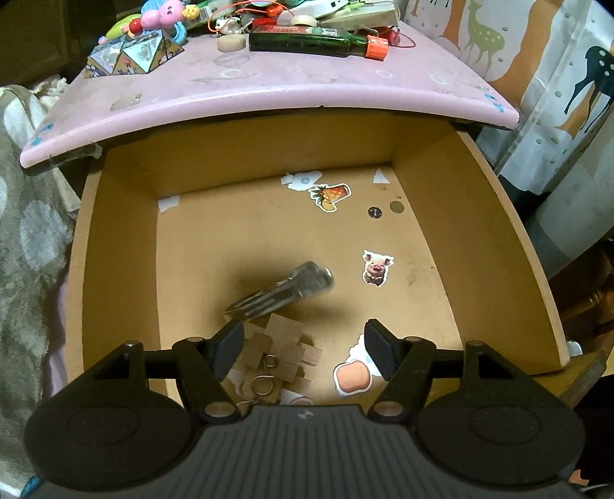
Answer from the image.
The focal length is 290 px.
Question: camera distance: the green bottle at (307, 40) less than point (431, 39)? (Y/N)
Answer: Y

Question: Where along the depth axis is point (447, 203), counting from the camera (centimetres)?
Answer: 28.7 cm

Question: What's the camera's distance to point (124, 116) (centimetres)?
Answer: 15.3 cm

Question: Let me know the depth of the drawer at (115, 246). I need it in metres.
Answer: 0.219 m

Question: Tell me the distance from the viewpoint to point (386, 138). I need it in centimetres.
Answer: 34.7 cm

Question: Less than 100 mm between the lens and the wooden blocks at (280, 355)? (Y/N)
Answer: N

